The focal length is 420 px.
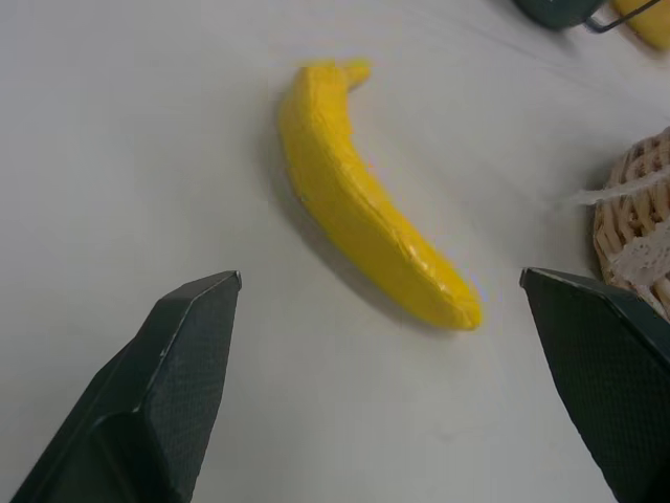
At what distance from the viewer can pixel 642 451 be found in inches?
2.47

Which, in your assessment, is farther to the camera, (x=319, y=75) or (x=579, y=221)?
(x=579, y=221)

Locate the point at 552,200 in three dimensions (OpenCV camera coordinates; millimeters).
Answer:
(142, -34, 266)

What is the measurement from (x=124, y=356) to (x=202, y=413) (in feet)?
0.06

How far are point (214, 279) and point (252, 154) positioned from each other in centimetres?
11.3

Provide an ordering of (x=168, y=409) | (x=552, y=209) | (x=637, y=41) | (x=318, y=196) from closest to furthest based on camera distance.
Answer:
(x=168, y=409), (x=318, y=196), (x=552, y=209), (x=637, y=41)

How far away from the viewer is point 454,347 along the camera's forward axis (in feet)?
0.61

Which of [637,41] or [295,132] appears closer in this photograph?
[295,132]

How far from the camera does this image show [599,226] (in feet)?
0.86

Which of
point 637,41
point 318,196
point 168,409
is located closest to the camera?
point 168,409

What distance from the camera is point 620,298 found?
7.2 cm

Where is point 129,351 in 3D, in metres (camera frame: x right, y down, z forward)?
(-0.031, 0.015, 0.063)

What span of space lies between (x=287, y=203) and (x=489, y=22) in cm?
26.1

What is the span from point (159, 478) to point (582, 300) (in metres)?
0.08

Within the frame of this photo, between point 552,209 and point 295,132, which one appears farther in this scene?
point 552,209

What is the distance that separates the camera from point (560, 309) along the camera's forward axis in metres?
0.09

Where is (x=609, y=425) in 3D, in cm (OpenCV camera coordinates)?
(4.8, 3.0, 7.0)

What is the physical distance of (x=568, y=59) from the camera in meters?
0.36

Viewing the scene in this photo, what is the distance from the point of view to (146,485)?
60 mm

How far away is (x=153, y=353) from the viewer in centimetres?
6.2

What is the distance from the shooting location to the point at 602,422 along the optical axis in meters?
0.07

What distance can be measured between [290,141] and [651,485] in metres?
0.17
